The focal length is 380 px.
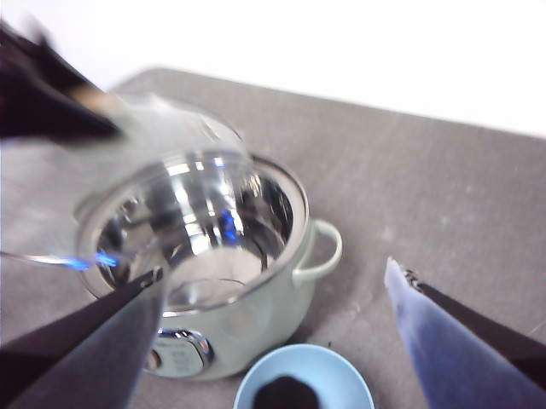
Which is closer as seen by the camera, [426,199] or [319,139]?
[426,199]

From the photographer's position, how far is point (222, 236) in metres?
0.515

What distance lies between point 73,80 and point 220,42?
676mm

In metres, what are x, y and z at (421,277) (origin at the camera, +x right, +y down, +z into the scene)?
(0.177, 0.093, 0.483)

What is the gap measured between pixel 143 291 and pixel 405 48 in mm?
726

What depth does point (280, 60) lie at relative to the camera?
2.811 feet

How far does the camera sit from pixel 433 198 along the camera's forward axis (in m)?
0.587

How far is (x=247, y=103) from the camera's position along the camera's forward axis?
0.859 metres

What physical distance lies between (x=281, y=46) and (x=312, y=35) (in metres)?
0.082

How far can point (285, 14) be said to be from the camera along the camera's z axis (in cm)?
78.2

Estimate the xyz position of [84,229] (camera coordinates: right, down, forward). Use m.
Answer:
(-0.205, 0.028, 0.406)

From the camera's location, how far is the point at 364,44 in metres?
0.740

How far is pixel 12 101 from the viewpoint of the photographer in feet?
0.834

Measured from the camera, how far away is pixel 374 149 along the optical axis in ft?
2.272

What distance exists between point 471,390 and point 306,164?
0.605m

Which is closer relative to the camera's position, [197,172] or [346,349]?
[346,349]

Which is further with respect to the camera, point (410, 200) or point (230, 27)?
point (230, 27)
